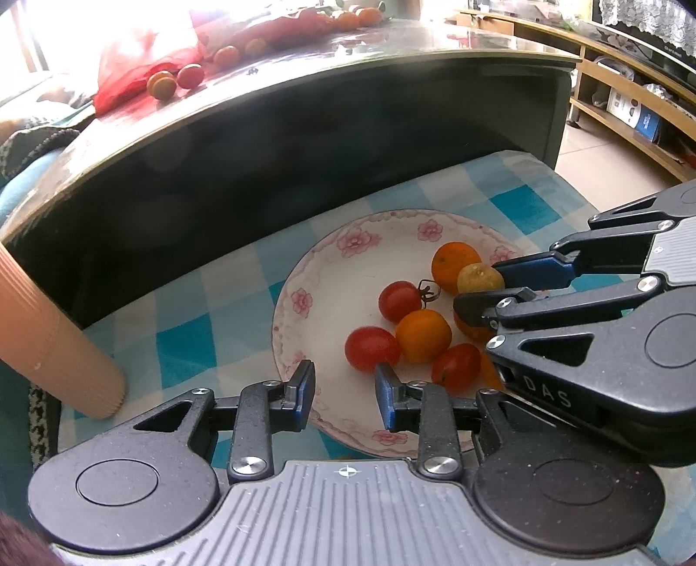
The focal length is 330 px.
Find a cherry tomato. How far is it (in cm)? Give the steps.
Position in the image: (372, 348)
Edges: (345, 356), (397, 340)
Size in the image = √((397 − 345)² + (356 − 340)²) = 54 px
Real size ≈ 3.2 cm
Depth = focal length × real size ÷ size in the image = 330 × 3.2 ÷ 54 = 19.6 cm
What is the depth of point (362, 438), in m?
0.159
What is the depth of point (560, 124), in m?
0.310
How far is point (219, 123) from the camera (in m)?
0.191
